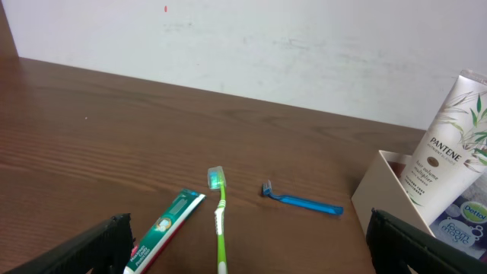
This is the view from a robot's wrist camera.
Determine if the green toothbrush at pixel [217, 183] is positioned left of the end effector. yes
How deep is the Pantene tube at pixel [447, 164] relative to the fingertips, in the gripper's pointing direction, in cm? 12.2 centimeters more.
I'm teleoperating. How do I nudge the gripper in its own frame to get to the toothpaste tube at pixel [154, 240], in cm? Move 8.7 centimeters left, 12.3 centimeters down and 9.9 centimeters forward.
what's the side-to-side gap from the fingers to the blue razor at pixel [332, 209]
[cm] Around 11.6 centimeters right.
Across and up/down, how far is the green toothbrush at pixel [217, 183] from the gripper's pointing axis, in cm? Shift 3.7 centimeters left and 12.8 centimeters down.
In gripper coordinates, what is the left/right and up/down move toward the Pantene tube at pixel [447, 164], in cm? To center the Pantene tube at pixel [447, 164] on the tool axis, the gripper moves 18.8 centimeters right and 5.0 centimeters down.
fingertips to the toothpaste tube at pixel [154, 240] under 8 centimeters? no
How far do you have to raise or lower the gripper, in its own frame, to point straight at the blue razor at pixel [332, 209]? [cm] The gripper's vertical error to the blue razor at pixel [332, 209], expressed in its own frame, is 15.9 centimeters down.
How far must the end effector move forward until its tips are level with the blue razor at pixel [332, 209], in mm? 183 millimeters from the fingertips.
